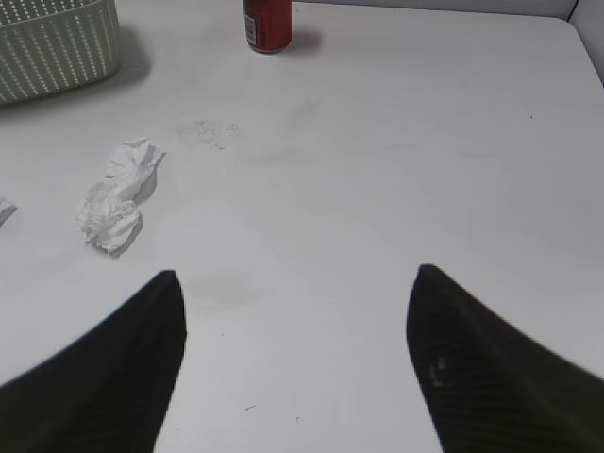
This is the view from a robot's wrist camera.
What's the distance to the red can @ x=266, y=23 from the camera position? In meters, please. -> 0.531
What's the spatial distance between pixel x=341, y=431 and the red can @ x=266, y=23? In meters, please. -> 0.430
Give me the depth of pixel x=209, y=176. In meters, please. -> 0.435
Estimate the camera's range to pixel x=389, y=214. In meters, please. -> 0.406
Depth estimate for pixel x=55, y=109, please. In meters, please. -> 0.494
